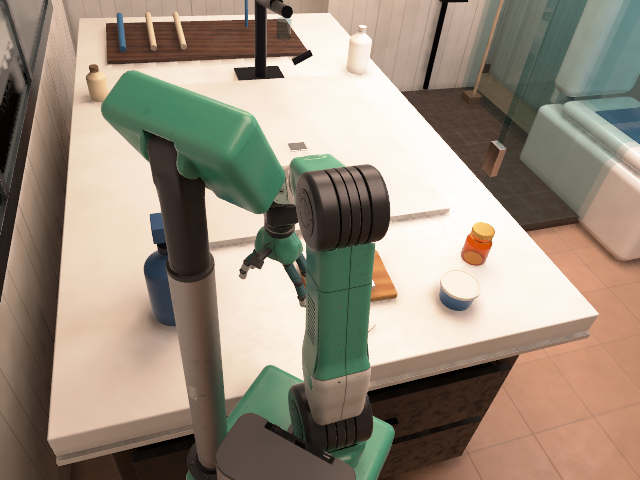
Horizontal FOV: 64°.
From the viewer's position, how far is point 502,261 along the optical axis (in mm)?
1471

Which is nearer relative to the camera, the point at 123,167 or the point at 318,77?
the point at 123,167

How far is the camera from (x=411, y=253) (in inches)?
57.65

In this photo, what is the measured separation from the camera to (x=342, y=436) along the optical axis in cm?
80.2

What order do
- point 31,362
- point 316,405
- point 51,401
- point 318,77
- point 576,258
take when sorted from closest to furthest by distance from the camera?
point 316,405
point 51,401
point 31,362
point 318,77
point 576,258

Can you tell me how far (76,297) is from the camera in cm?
124.7

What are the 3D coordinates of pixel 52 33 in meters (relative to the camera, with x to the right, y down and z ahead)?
(-1.448, -1.118, 2.770)

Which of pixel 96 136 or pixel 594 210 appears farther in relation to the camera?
pixel 594 210

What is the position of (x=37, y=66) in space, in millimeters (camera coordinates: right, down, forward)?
(-1131, -695, 2049)

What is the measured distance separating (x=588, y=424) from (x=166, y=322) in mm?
1813

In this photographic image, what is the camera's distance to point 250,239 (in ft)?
4.714

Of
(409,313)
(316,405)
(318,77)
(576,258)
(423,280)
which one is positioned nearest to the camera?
(316,405)

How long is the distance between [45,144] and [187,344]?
193.0cm

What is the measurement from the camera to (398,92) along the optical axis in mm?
2233

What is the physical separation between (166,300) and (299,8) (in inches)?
128.72

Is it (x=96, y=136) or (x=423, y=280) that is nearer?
(x=423, y=280)

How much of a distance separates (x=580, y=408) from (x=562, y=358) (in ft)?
0.825

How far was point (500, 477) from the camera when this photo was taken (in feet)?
6.261

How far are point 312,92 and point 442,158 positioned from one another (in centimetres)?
62.6

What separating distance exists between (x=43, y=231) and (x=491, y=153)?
201.3 cm

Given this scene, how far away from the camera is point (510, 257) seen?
4.877ft

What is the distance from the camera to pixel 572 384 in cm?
224.2

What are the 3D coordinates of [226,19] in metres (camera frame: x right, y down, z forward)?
(-0.496, -1.170, 2.714)
